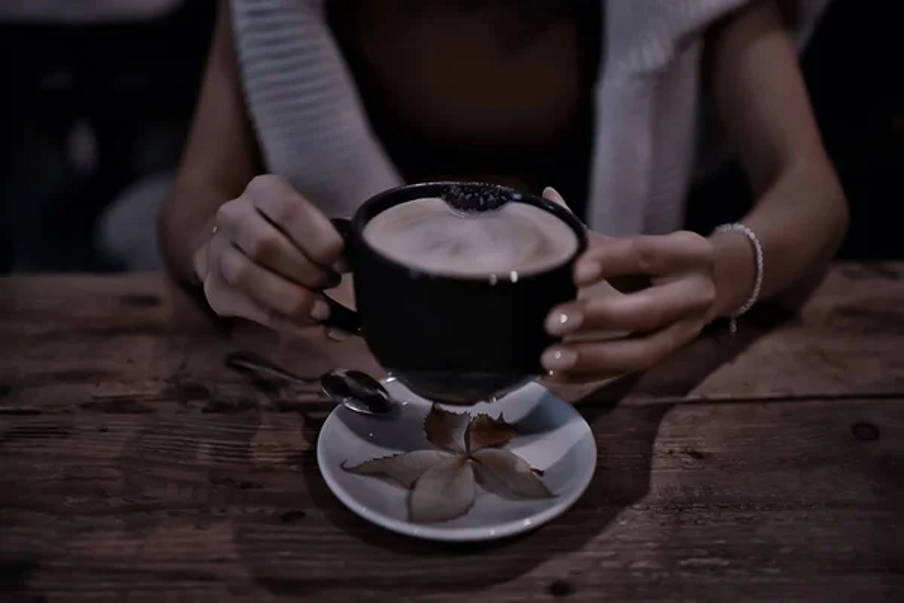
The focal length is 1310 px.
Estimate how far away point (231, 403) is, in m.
0.74
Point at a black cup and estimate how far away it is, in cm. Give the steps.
Pixel: (452, 309)
Edge pixels: (353, 279), (555, 339)
Apparent size = √((555 - 353)² + (339 - 279)²) = 211 px
Physical size ≈ 9.6 cm
Depth = focal length × physical size / apparent size = 1310 × 9.6 / 211 = 59.6 cm
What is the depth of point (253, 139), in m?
1.07
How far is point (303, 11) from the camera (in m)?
1.00
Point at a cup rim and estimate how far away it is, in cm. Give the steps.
Pixel: (446, 184)
Edge pixels: (350, 220), (588, 238)
Apparent size = √((588 - 350)² + (238 - 220)²) = 239 px
Physical size ≈ 11.5 cm
Depth = focal length × physical size / apparent size = 1310 × 11.5 / 239 = 63.0 cm
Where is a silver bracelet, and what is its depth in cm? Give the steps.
Pixel: (758, 270)
Edge pixels: (737, 329), (746, 226)
Apparent size = √((746 - 737)² + (329 - 226)²) = 103 px
Physical size ≈ 6.3 cm
Depth = focal length × physical size / apparent size = 1310 × 6.3 / 103 = 80.1 cm
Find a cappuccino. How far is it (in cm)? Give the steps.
Pixel: (470, 238)
Edge pixels: (363, 232), (577, 244)
Apparent size = √((577 - 363)² + (244 - 232)²) = 214 px
Physical size ≈ 10.3 cm
Depth = focal length × physical size / apparent size = 1310 × 10.3 / 214 = 63.1 cm
